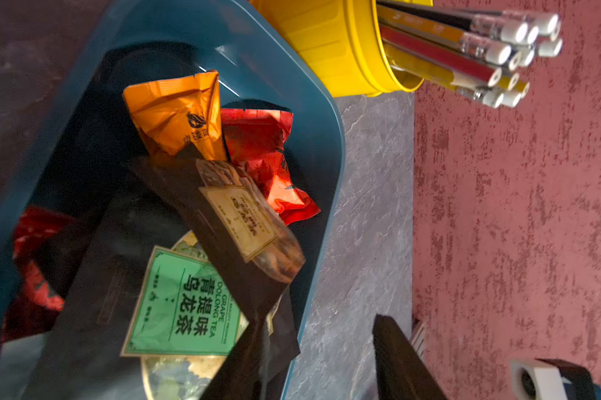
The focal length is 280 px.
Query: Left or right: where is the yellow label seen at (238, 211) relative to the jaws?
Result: left
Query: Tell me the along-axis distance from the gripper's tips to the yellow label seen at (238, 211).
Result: ~4.9 cm
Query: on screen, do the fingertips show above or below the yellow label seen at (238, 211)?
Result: below
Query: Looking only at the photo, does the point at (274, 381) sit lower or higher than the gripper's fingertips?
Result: lower
